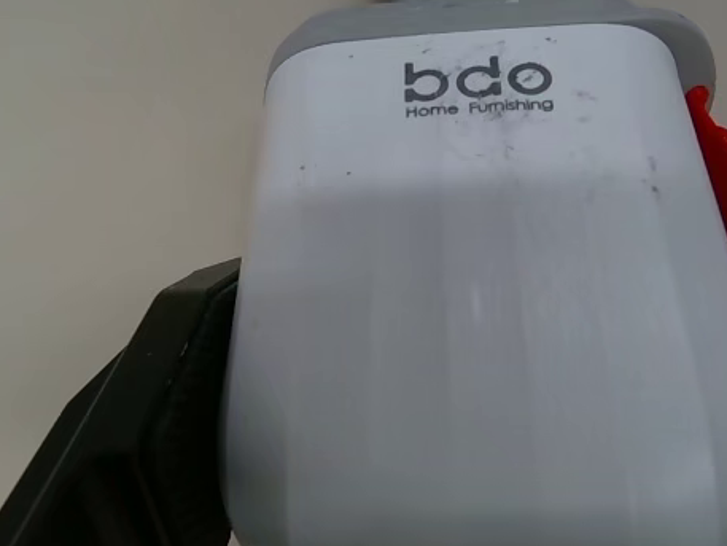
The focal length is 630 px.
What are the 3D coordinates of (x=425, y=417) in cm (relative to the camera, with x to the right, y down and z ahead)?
(0.6, 1.4, 6.2)

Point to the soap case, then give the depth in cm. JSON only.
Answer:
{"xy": [498, 333], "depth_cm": 6.4}

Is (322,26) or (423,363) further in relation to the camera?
(322,26)

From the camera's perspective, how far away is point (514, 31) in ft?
0.260

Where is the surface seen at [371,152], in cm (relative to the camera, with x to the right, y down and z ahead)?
(0.1, -1.5, 7.6)

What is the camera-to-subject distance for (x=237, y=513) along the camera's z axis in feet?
0.225

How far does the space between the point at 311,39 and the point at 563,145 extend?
0.039 meters

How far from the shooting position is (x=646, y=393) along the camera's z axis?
0.059 metres

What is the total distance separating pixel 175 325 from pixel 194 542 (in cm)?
2.3

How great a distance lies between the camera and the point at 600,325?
0.062 metres

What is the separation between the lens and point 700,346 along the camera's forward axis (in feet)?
0.199

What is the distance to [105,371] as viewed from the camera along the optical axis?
0.068 m

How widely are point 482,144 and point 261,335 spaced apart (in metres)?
0.034

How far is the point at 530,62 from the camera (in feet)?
0.252

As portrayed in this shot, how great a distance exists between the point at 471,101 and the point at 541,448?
4.2cm

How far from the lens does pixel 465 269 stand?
0.219 ft
